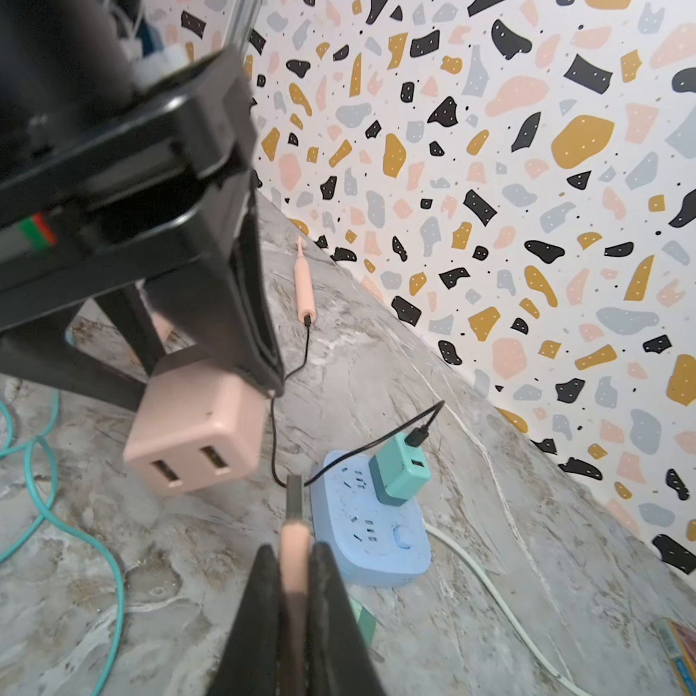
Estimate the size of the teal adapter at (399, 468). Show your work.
Physical span ≈ 5.3 cm
Opposite edges: (375, 493), (420, 448)
Apparent span = √((420 − 375)² + (493 − 448)²) = 64 px
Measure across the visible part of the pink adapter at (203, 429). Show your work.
Physical span ≈ 4.4 cm
Opposite edges: (139, 406), (259, 450)
Apparent span = √((259 − 139)² + (450 − 406)²) = 128 px
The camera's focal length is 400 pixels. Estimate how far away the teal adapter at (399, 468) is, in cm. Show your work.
Depth = focal length × physical span ÷ apparent span = 400 × 5.3 ÷ 64 = 33.1 cm
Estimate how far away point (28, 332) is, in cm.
11.0
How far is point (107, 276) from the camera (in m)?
0.09
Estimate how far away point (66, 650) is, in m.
0.21
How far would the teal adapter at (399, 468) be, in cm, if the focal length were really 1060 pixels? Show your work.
Depth = focal length × physical span ÷ apparent span = 1060 × 5.3 ÷ 64 = 87.8 cm
